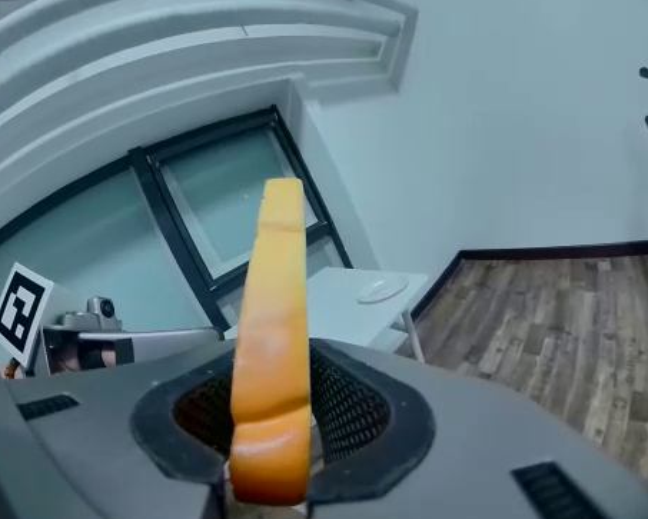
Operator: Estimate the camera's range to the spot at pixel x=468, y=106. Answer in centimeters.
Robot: 118.9 centimeters
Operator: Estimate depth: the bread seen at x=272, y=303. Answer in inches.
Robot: 3.2 inches
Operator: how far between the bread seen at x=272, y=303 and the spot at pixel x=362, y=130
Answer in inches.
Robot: 58.4 inches
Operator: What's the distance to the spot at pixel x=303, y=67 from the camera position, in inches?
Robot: 41.4 inches
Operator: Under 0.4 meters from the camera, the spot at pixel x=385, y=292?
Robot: Nope
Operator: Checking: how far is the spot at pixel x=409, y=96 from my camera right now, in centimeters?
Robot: 144.0 centimeters
